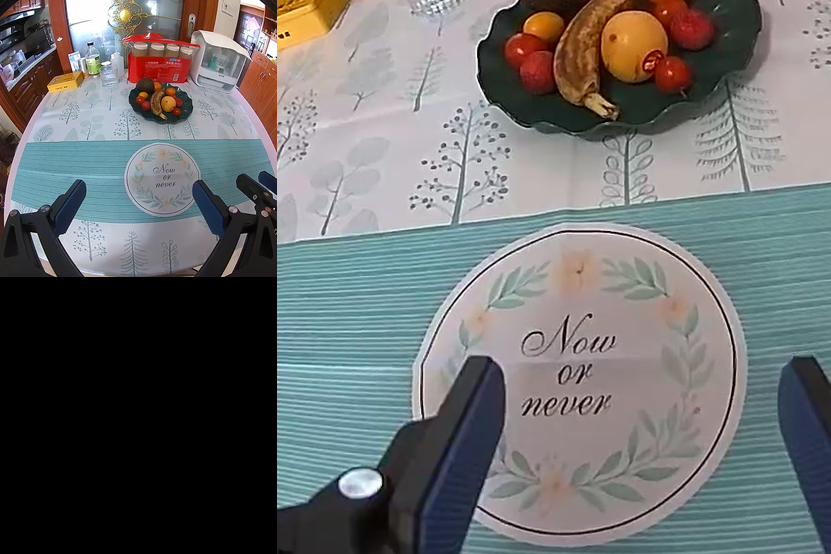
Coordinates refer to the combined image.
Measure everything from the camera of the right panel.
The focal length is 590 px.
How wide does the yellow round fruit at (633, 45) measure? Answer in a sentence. My estimate is 0.050 metres.
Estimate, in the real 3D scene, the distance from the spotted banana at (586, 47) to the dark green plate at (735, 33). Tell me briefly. 0.121 metres or so.
